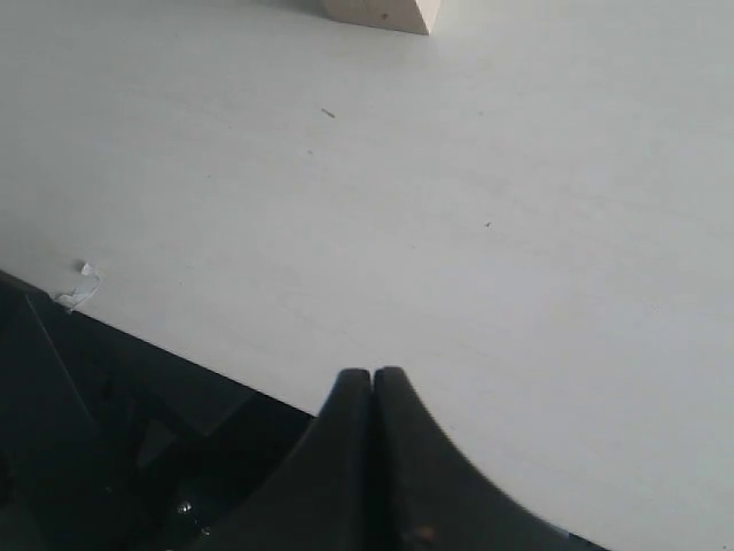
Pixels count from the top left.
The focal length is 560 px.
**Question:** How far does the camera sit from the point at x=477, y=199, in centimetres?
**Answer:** approximately 38.8 centimetres

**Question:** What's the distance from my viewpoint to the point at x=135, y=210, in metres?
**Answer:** approximately 0.482 metres

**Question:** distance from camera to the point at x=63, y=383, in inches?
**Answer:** approximately 18.4 inches

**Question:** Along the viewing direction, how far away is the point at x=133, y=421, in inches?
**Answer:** approximately 18.6 inches

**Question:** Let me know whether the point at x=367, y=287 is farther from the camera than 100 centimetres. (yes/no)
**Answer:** no

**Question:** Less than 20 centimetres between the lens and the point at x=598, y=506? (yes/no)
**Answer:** no

